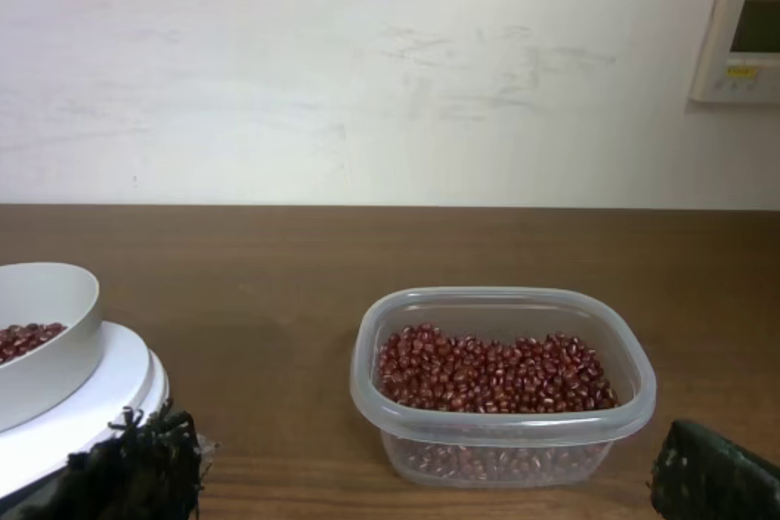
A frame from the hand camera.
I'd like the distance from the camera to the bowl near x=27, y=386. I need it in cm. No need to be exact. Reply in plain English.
Estimated at 24 cm.
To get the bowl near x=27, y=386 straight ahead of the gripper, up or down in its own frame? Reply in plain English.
The gripper should go down.
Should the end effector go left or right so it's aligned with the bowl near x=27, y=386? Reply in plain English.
Confirmed: left.
